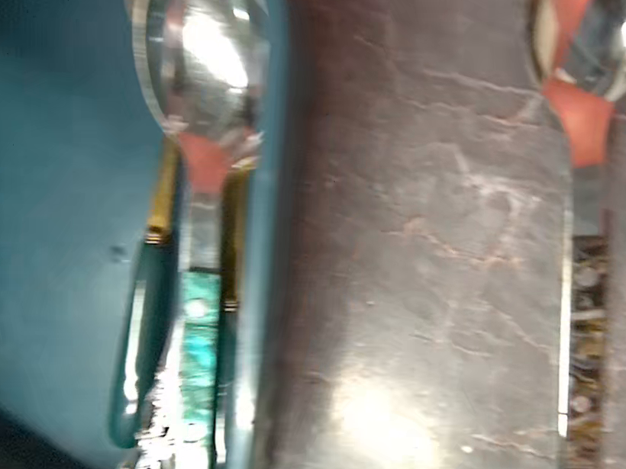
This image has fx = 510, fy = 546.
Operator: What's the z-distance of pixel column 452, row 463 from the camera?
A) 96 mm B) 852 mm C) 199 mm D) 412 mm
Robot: C
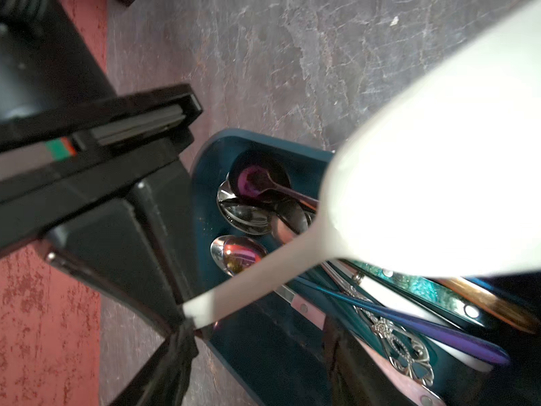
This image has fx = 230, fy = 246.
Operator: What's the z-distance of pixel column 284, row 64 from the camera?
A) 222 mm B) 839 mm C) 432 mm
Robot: A
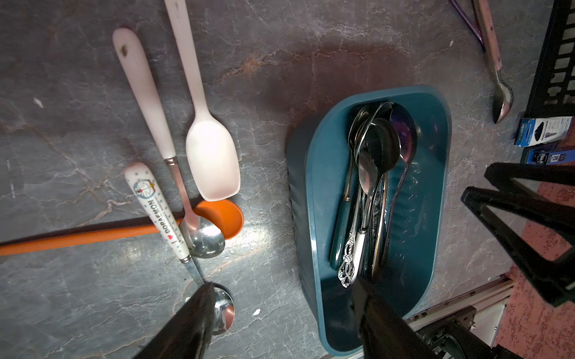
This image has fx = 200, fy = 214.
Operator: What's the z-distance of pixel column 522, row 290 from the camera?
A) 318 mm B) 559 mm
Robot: B
